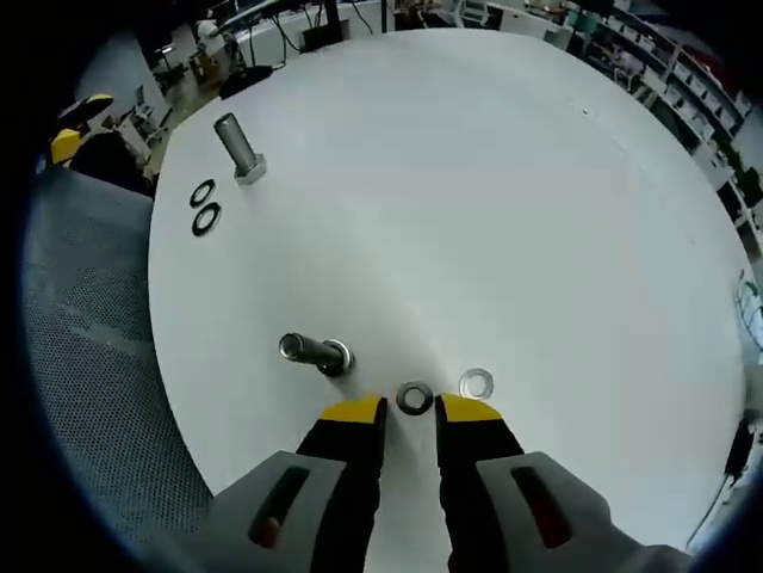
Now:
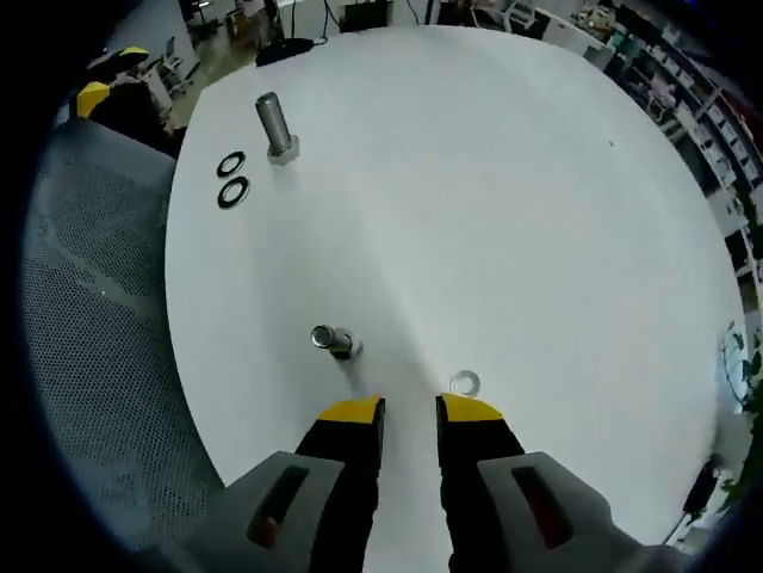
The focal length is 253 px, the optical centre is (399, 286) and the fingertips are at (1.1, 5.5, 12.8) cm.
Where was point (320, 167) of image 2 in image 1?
[292, 182]
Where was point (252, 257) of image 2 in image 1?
[230, 279]
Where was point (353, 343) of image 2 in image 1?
[344, 355]
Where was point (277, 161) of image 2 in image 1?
[244, 181]
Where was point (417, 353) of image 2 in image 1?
[423, 355]
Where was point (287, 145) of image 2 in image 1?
[253, 163]
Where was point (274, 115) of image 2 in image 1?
[234, 135]
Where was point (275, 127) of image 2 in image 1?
[237, 146]
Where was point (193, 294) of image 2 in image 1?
[177, 325]
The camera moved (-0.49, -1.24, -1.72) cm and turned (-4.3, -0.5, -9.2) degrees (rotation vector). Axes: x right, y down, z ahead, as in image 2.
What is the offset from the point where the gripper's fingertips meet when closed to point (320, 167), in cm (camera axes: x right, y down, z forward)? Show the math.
Match in image 1: (292, 182)
Lens distortion: too large to triangulate
Depth by eye ≈ 19.7 cm
Right of the camera ≈ -7.0 cm
Down from the camera ≈ -10.5 cm
From the fingertips = (right, down, depth) - fingertips = (-7.0, -10.5, 19.7) - (1.1, 5.5, 12.8) = (-8.1, -16.0, 6.9) cm
Would the fingertips close on that exact spot? no
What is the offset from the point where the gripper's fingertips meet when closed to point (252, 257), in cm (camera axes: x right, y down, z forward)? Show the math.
Match in image 1: (230, 279)
Lens distortion: large, but it has little effect on this depth
Corrected for the turn = (230, 279) rotated by (4.3, 0.5, 9.2) degrees = (237, 233)
Parallax in y = 233 - 257 = -24 px
Pixels from centre = 233 - 286 = -53 px
Depth = (focal length · move down - pixels from centre · move ahead) / parallax = (253 · (-1.24) - (-53) · (-1.72)) / (-24) = (-313.72 - 91.16) / (-24) = -404.88 / (-24) = 16.9 cm
Right of the camera ≈ -11.3 cm
Down from the camera ≈ -2.2 cm
From the fingertips = (right, down, depth) - fingertips = (-11.3, -2.2, 16.9) - (1.1, 5.5, 12.8) = (-12.4, -7.7, 4.1) cm
Would the fingertips close on that exact spot? no
